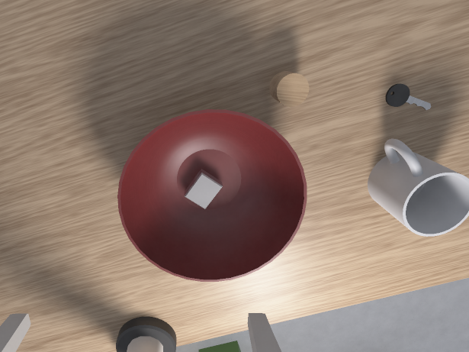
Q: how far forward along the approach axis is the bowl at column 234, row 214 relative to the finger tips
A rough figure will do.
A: 29cm
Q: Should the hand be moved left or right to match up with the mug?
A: Right
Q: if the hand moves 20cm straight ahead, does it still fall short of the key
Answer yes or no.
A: Yes
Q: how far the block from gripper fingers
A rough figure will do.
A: 29cm
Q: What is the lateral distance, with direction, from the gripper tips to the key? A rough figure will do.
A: Right: 25cm
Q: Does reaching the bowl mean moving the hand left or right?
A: Right
